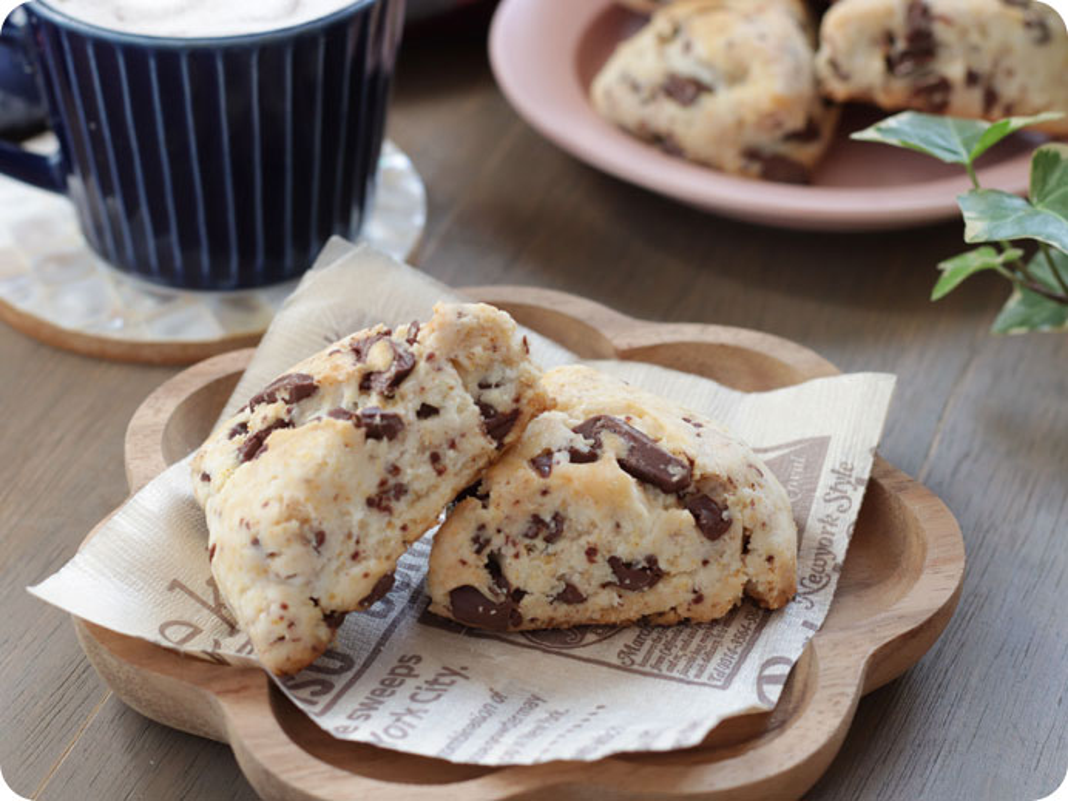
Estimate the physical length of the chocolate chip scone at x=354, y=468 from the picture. 0.081 m.
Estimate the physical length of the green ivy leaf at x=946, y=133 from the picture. 0.053 m.
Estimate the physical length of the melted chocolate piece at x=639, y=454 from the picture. 0.025 m.
